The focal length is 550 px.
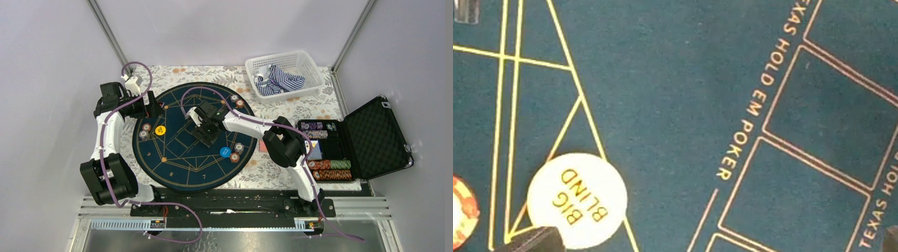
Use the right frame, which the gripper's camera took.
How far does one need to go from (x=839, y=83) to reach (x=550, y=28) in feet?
0.578

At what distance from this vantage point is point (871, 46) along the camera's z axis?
351 millimetres

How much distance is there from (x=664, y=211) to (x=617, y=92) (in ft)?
0.233

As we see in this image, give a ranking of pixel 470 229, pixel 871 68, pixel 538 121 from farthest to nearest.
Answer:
pixel 871 68, pixel 538 121, pixel 470 229

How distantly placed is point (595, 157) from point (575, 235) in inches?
1.66

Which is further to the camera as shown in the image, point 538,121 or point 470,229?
point 538,121

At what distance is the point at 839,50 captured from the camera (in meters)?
0.345

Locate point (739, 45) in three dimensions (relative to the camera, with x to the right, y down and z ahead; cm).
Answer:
(3.9, -4.7, 32.6)

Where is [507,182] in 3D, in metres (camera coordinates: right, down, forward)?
(-0.085, 0.029, 0.290)

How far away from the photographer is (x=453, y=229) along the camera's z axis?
0.270 m

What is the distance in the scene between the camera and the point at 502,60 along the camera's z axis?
11.50 inches

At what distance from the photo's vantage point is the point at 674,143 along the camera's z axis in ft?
1.029

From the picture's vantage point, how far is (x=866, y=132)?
34.7cm

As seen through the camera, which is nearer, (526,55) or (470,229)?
(470,229)

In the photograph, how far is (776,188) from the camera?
0.329 metres

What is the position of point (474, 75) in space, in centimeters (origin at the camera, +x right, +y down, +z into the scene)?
(-9.9, -2.4, 28.8)

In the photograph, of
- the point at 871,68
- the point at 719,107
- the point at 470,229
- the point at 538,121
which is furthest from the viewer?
the point at 871,68

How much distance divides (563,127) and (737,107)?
100mm

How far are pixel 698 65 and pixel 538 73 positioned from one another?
0.289ft

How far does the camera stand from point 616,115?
30.6cm

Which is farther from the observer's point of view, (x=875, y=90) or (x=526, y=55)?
(x=875, y=90)

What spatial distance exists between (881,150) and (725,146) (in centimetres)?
11.0

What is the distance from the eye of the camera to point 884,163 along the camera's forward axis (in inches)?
13.80
